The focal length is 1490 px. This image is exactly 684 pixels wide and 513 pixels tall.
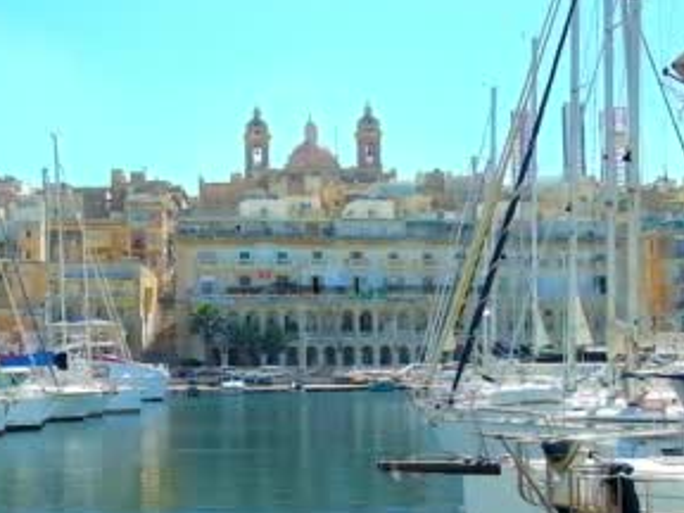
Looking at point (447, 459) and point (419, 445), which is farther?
point (419, 445)

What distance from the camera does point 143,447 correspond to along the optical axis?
46.6 metres

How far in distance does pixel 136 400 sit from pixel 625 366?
51.1 metres

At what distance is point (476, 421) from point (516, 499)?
7.59 m

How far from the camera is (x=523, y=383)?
39.5 meters

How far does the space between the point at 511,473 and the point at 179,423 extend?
44878 millimetres

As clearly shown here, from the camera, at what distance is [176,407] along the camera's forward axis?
3027 inches

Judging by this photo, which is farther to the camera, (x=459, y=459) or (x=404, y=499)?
(x=404, y=499)

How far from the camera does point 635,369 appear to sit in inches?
860

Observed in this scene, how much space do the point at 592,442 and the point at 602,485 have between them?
19.6ft

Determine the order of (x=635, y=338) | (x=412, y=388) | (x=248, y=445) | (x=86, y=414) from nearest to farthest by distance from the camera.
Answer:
(x=635, y=338)
(x=412, y=388)
(x=248, y=445)
(x=86, y=414)

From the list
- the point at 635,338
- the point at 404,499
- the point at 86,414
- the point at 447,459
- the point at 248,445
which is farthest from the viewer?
the point at 86,414

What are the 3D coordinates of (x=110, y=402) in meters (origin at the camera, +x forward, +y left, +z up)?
(68.42, 10.72, -6.76)

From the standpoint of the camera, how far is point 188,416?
218 ft

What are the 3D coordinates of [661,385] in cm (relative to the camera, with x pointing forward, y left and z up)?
(2488, -523, -213)

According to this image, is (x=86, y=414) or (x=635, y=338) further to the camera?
(x=86, y=414)

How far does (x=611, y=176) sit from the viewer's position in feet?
81.6

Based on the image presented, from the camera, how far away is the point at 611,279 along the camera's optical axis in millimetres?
24516

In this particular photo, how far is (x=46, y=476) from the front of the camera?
1435 inches

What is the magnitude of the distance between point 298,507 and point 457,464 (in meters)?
13.2

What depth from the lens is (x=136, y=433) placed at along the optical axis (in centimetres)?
5448

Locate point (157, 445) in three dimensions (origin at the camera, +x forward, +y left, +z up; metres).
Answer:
(47.72, 5.93, -6.09)

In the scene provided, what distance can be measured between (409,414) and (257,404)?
15990mm
